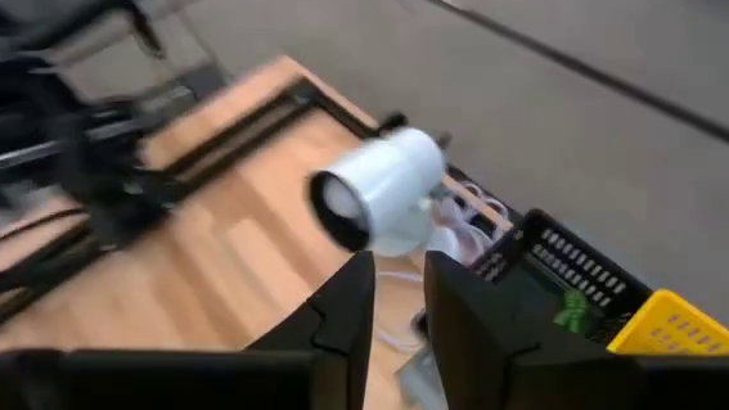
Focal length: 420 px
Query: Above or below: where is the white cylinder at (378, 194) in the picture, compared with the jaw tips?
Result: above
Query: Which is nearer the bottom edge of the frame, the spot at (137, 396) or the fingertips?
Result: the spot at (137, 396)
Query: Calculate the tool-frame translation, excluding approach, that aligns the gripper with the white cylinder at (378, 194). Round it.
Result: 1 centimetre to the right and 10 centimetres down
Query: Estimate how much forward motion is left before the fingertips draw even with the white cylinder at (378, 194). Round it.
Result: 32 centimetres
